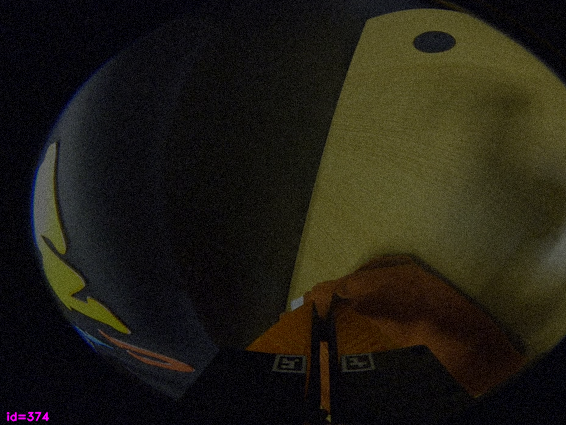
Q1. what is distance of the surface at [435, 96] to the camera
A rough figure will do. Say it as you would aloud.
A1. eleven centimetres

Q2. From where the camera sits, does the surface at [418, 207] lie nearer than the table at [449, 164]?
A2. no

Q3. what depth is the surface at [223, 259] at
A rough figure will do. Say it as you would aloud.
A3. twenty-eight centimetres

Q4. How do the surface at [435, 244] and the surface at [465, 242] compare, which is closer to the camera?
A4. the surface at [465, 242]

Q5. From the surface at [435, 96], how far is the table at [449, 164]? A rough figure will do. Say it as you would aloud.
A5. nine centimetres

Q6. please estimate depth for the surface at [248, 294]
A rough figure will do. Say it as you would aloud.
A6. thirty-five centimetres

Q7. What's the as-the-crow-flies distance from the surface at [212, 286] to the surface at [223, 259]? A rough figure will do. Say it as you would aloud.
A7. seven centimetres

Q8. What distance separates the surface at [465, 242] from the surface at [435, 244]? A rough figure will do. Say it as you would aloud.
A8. three centimetres

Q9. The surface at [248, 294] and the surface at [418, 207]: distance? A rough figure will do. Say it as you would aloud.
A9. thirty-three centimetres

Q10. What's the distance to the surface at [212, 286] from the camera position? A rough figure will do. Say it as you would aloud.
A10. twenty-nine centimetres

